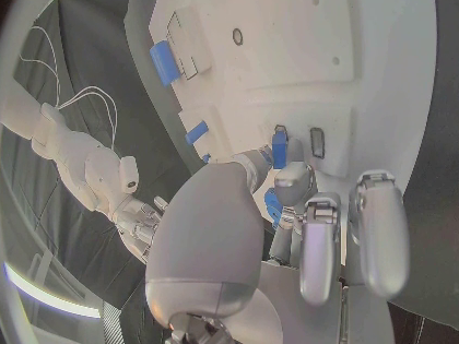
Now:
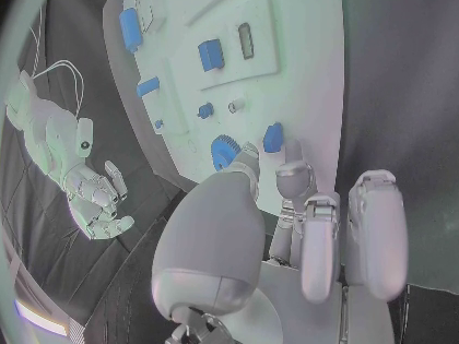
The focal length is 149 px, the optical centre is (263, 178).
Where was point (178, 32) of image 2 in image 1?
[230, 88]
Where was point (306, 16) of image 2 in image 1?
[384, 140]
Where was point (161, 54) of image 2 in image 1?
[207, 98]
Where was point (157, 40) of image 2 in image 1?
[201, 83]
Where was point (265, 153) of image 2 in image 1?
hidden
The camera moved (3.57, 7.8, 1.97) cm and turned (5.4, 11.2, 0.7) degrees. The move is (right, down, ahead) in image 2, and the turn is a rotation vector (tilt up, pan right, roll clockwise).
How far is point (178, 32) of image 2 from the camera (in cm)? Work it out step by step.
Same point in image 1: (230, 88)
Lens distortion: too large to triangulate
Depth by eye ≈ 13.1 cm
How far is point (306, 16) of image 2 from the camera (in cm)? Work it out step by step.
Same point in image 1: (384, 140)
Lens distortion: too large to triangulate
Depth by eye ≈ 7.9 cm
